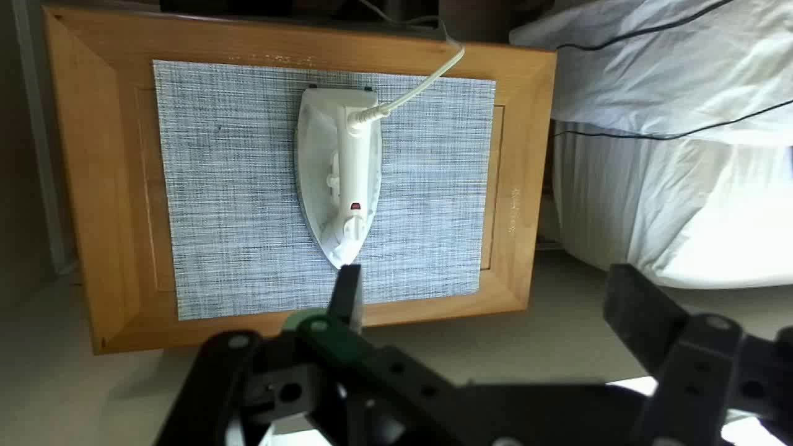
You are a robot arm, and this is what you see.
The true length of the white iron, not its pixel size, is 24.1 cm.
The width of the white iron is 11.0 cm.
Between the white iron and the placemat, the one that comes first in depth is the white iron.
